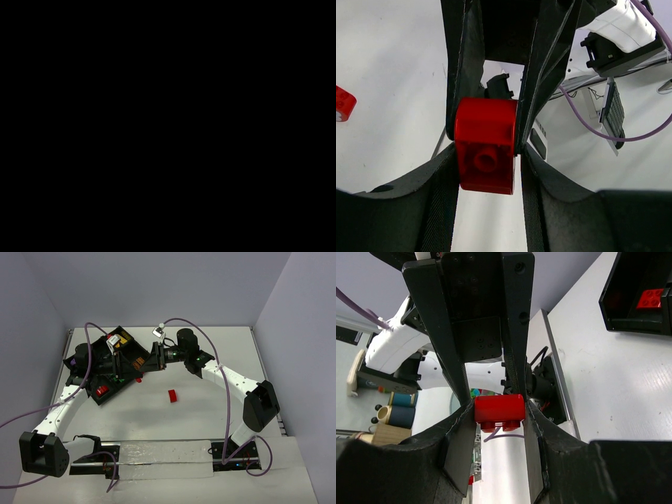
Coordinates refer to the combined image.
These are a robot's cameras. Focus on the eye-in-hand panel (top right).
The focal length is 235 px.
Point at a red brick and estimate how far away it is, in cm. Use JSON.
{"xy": [486, 152], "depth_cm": 12.1}
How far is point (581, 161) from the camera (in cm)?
140.0
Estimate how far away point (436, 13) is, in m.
0.648
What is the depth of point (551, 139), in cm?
130.6
